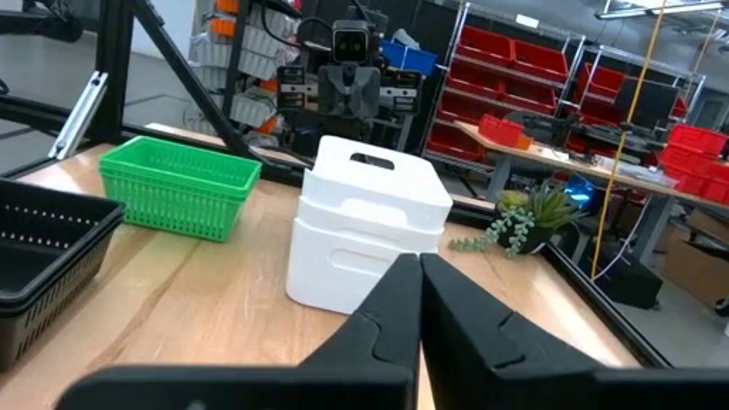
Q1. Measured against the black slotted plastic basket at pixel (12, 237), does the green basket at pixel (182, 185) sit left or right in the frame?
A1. right

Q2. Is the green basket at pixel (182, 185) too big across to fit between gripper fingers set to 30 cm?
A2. no

